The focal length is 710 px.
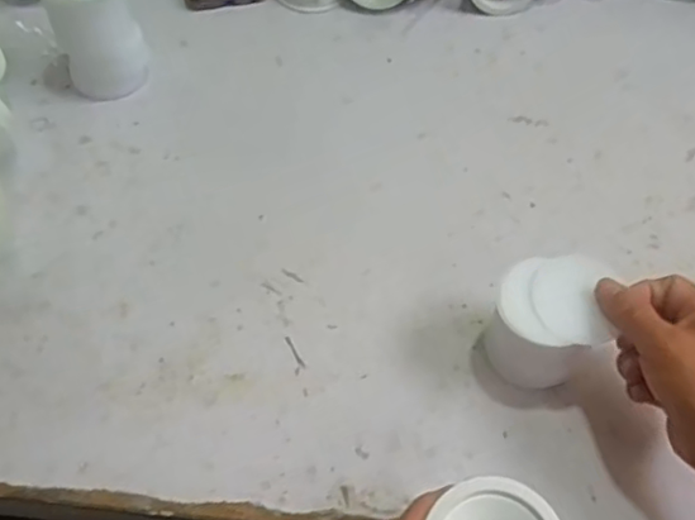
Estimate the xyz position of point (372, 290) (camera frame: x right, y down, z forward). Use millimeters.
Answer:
(18, 21, 500)

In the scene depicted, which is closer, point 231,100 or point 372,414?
point 372,414

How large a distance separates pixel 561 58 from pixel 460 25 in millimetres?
101

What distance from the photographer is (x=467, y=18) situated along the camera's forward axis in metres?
0.67

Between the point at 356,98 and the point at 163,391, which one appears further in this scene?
the point at 356,98

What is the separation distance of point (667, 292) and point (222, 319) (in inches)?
11.25

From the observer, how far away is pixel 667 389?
364 millimetres

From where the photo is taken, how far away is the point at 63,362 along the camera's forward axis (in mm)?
474

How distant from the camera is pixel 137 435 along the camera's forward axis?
44.6 centimetres

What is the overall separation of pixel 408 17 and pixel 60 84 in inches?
12.40

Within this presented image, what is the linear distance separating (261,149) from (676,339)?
0.34m

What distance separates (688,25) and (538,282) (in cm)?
39.8

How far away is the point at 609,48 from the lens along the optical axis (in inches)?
25.21

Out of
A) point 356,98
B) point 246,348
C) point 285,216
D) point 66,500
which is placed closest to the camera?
point 66,500

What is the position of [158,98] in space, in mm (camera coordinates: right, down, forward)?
(-157, -136, 602)

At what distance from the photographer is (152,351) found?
1.566 ft

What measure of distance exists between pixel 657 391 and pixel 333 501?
19.4 centimetres

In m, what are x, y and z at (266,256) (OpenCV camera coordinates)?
(-0.058, -0.003, 0.516)

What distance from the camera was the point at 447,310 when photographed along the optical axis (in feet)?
1.61

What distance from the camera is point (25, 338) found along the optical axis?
48.2cm

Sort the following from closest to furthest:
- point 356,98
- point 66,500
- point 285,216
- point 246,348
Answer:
point 66,500 < point 246,348 < point 285,216 < point 356,98

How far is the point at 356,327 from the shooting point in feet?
1.59

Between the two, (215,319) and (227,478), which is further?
(215,319)
